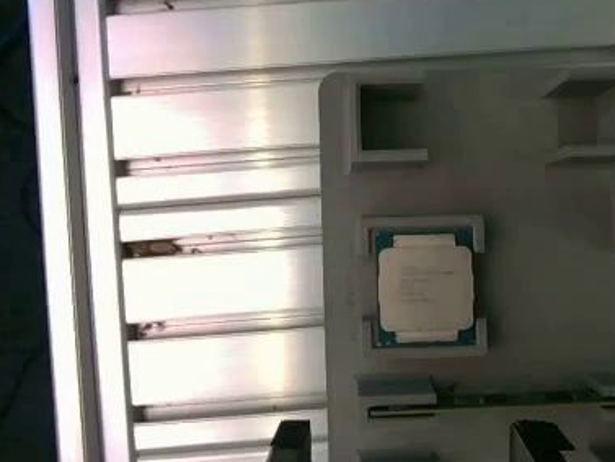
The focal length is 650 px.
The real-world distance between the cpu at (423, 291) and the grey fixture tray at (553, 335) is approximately 70 mm.
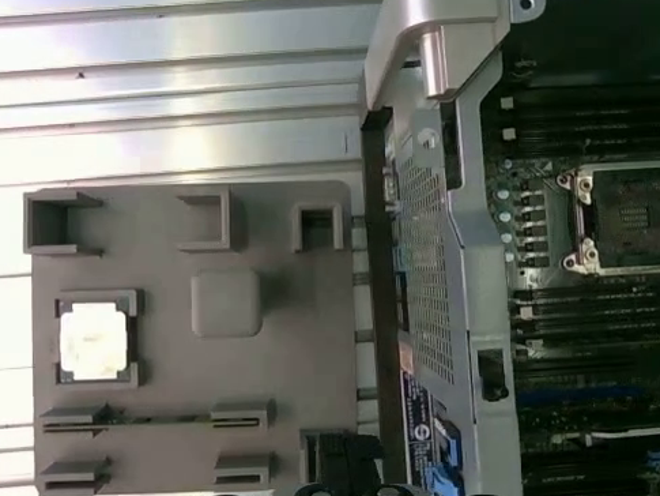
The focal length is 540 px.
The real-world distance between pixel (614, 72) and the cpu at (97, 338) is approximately 377 mm.
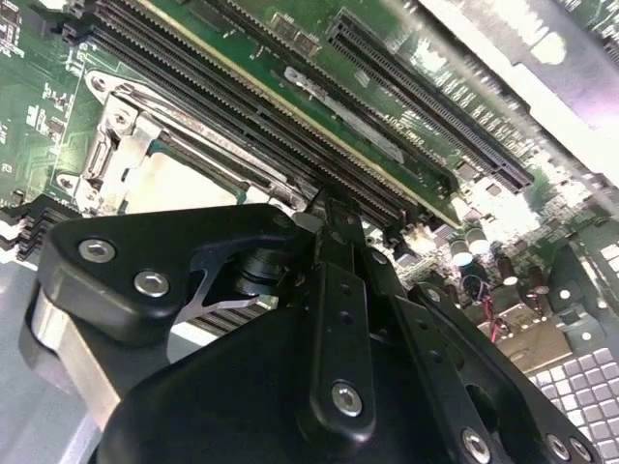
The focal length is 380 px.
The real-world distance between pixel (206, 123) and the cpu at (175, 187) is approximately 32 mm.
